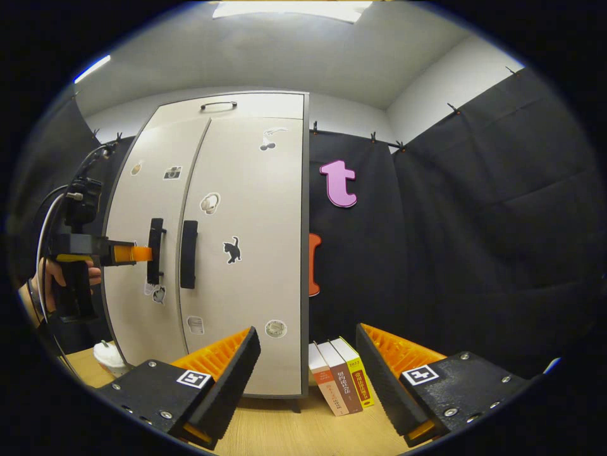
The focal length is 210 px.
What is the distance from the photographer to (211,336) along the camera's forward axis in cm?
35.2

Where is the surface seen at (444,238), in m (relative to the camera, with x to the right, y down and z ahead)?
(0.604, 0.047, 0.715)

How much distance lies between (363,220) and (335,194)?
0.641ft

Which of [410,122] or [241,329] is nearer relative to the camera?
[241,329]

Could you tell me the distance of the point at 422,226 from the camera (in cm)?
85.8

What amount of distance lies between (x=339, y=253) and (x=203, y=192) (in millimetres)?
667

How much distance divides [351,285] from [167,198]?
0.810 metres

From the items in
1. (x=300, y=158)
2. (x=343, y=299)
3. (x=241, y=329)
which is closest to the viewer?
(x=241, y=329)

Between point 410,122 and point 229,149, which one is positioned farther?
point 410,122

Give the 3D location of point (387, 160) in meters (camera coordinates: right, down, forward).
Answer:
(0.483, -0.445, 1.041)

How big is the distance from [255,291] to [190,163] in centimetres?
38.4

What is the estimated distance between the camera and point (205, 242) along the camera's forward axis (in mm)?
393

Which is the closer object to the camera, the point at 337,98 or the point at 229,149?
the point at 229,149

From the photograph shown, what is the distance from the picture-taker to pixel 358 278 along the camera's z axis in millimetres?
875

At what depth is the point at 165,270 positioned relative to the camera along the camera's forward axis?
0.370 metres

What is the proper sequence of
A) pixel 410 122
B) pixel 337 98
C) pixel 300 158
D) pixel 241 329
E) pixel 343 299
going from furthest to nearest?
pixel 337 98
pixel 410 122
pixel 343 299
pixel 300 158
pixel 241 329

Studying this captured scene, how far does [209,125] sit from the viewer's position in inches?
18.28

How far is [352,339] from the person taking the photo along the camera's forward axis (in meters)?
0.791

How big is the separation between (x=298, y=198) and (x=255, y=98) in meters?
0.431

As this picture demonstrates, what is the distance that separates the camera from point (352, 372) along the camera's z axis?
1.306ft

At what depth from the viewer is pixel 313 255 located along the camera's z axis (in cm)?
89.5

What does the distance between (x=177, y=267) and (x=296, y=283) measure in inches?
10.43

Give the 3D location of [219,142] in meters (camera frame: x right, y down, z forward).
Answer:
(-0.218, -0.251, 0.448)
